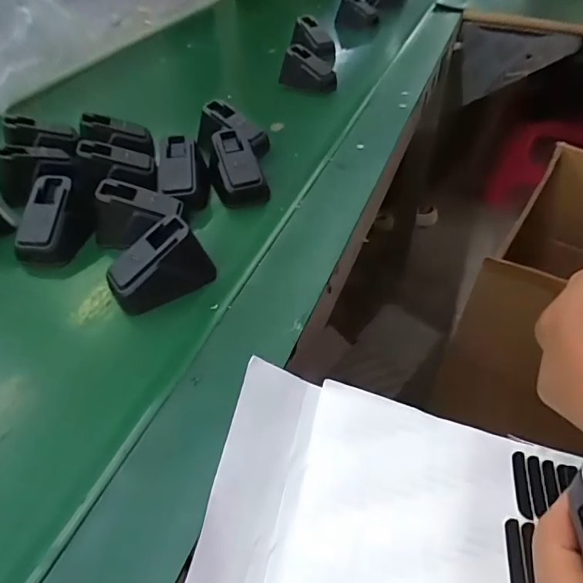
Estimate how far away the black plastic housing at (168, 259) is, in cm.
30.6
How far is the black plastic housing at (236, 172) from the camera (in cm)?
39.7
